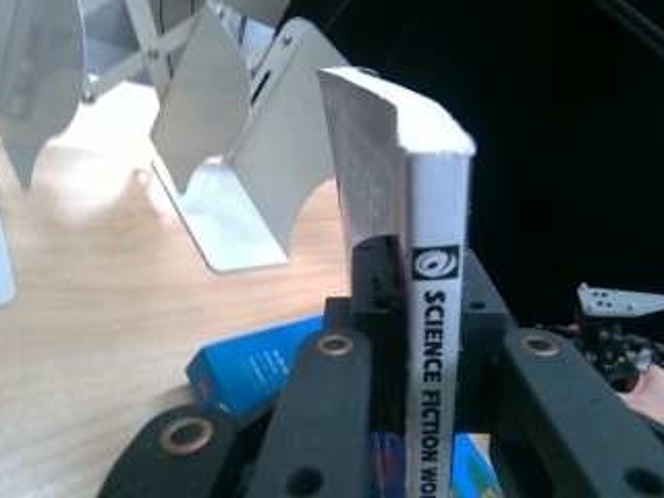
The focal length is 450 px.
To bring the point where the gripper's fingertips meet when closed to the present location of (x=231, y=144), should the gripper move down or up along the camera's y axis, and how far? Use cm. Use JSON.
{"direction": "up", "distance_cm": 8.2}

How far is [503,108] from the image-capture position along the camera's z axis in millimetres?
1249

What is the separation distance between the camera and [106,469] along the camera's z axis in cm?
24.3

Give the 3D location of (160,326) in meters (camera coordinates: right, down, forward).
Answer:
(-0.117, 0.053, 0.315)

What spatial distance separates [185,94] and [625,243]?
108.3 cm

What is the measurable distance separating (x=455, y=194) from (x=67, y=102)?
0.838 feet

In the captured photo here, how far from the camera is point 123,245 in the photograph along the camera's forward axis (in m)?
0.343

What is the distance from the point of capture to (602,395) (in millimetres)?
58

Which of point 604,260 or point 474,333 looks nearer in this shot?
point 474,333

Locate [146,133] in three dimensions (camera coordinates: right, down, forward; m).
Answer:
(-0.179, -0.112, 0.445)

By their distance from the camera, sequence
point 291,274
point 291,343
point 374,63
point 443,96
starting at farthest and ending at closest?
point 374,63 → point 443,96 → point 291,274 → point 291,343

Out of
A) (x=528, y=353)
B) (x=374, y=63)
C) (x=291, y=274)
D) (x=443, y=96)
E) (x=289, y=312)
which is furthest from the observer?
(x=374, y=63)

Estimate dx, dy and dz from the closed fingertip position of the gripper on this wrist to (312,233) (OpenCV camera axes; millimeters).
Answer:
(-39, -24, 388)

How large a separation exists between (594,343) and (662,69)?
941mm

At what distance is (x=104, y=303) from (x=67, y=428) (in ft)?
0.275

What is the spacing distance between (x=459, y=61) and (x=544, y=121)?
1.139 feet

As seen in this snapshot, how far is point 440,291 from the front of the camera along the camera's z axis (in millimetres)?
65

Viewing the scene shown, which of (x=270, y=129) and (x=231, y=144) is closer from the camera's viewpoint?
(x=231, y=144)

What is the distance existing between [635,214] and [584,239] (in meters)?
0.133

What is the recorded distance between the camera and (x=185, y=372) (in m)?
0.285

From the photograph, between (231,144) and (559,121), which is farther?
(559,121)

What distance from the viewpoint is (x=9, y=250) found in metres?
0.291

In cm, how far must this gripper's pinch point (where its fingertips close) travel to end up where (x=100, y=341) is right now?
24.2

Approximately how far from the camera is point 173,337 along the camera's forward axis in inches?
12.43

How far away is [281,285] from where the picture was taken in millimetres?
415

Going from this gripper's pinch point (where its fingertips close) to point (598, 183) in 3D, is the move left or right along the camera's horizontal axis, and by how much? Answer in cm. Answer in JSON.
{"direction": "right", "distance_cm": 64.6}

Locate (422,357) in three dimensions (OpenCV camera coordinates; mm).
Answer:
(14, 17, 70)
